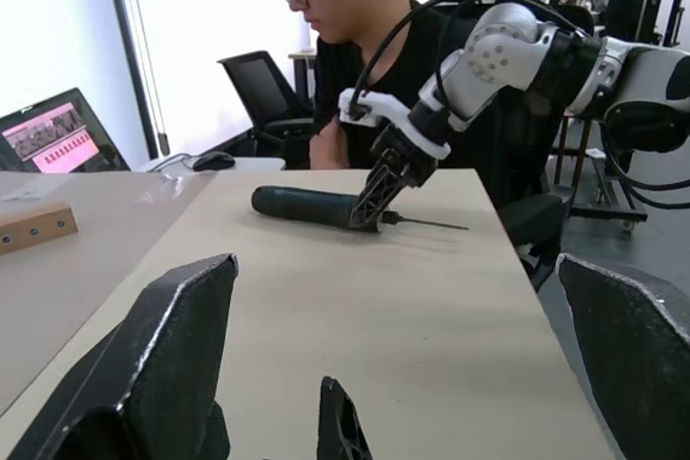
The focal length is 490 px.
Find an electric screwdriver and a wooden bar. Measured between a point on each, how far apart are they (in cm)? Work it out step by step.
Electric screwdriver: at (318, 206), depth ≈ 55.4 cm
Wooden bar: at (16, 233), depth ≈ 51.5 cm
Difference across the image ≈ 32.1 cm
Depth difference = 55.4 − 51.5 = 3.9 cm
Distance = √(difference across the image² + depth difference²) = √(32.1² + 3.9²) = 32.3 cm
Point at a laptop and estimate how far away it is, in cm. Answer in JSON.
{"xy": [45, 133], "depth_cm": 94.7}
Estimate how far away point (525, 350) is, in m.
0.363
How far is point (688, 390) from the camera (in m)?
0.065
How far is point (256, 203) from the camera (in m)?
0.592
